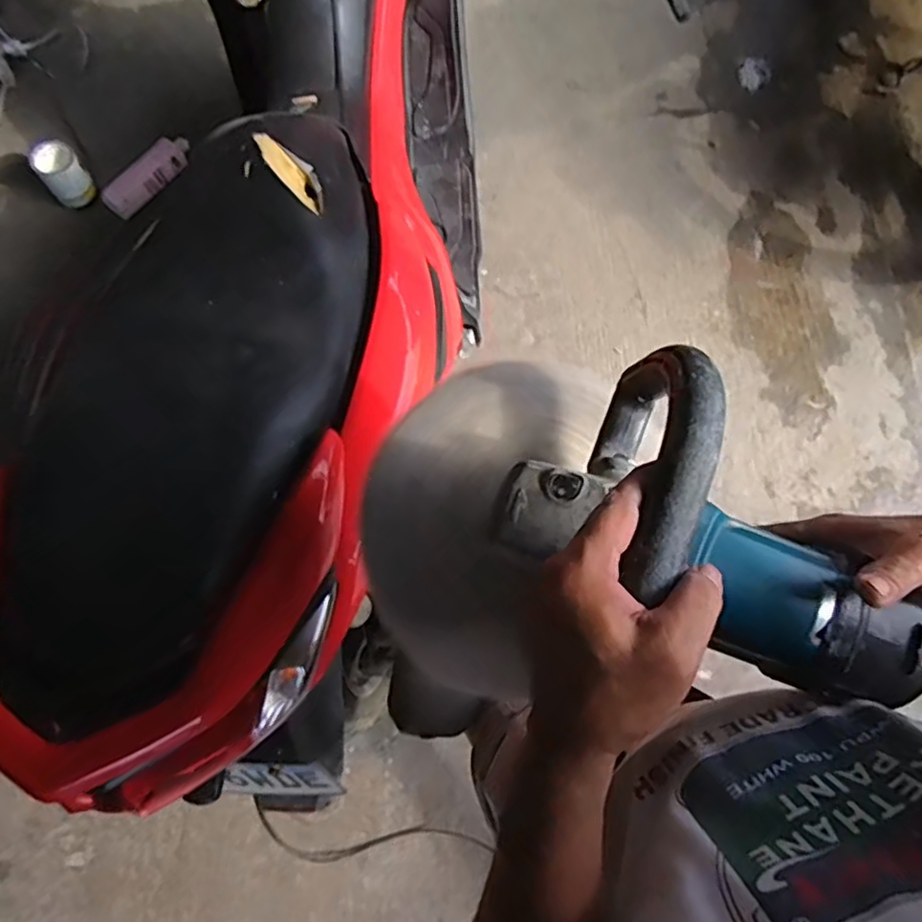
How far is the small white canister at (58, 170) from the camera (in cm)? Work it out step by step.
Edge pixels: (39, 143), (88, 205)
True span ≈ 19.4 cm
Span in the image = √((88 − 39)² + (205 − 143)²) = 79 px
Focal length ≈ 640 px
Distance = focal length × true span / span in the image = 640 × 19.4 / 79 = 157.2 cm
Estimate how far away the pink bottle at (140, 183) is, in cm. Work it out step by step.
Edge pixels: (109, 210), (187, 141)
True span ≈ 26.1 cm
Span in the image = √((187 − 109)² + (210 − 141)²) = 104 px
Distance = focal length × true span / span in the image = 640 × 26.1 / 104 = 160.6 cm
